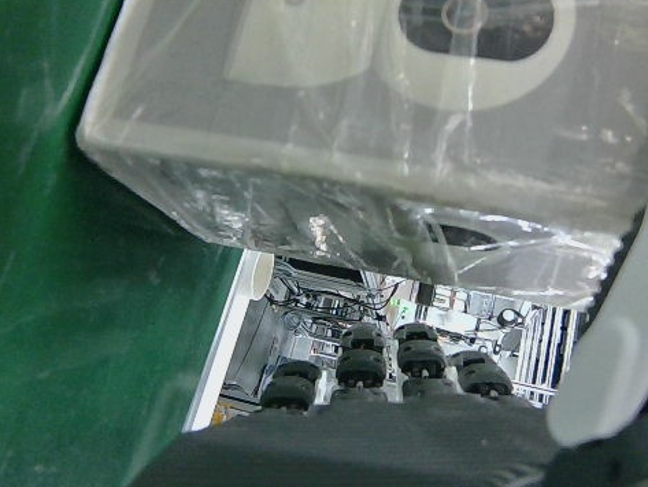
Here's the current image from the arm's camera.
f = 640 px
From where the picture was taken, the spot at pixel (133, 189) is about 7.3 inches away.
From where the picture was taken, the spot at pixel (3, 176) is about 6.7 inches away.
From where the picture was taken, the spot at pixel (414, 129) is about 6.0 inches away.
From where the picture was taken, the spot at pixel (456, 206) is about 5.6 inches away.
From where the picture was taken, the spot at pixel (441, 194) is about 5.6 inches away.
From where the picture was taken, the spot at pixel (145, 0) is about 6.5 inches away.
